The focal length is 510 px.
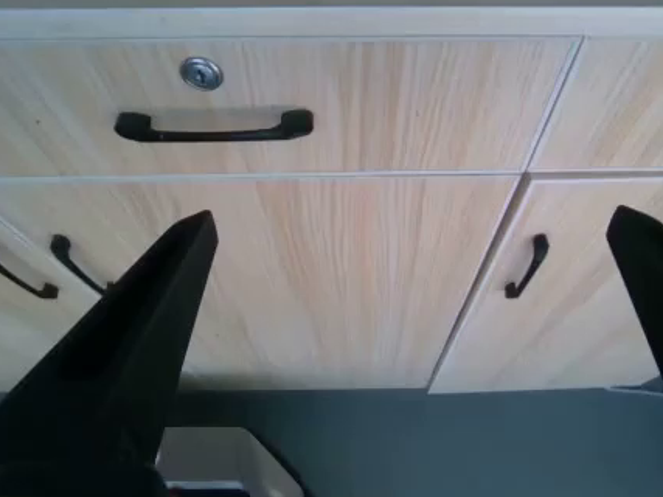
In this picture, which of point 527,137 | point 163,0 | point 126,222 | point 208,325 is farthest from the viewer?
point 208,325

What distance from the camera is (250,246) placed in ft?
1.62

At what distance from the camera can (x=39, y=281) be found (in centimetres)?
56.8

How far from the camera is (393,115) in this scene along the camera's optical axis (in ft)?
1.09

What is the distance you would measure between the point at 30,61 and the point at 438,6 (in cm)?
22.5

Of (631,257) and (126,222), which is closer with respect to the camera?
(631,257)

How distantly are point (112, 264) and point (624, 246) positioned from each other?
507mm

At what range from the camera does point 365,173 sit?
39.0 centimetres

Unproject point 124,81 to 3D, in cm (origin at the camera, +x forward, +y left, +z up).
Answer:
(30.6, 11.9, 9.7)

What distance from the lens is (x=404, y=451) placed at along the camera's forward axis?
101.4cm

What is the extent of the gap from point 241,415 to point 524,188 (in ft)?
2.75

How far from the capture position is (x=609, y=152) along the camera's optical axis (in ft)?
1.22

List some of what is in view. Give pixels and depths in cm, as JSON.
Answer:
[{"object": "lock", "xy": [202, 73], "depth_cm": 30.1}]

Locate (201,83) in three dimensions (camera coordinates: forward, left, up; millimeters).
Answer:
(307, 76, 98)

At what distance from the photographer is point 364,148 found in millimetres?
363

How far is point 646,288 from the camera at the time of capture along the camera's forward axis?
0.10m

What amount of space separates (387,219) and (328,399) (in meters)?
0.71

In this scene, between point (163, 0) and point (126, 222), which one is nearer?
point (163, 0)
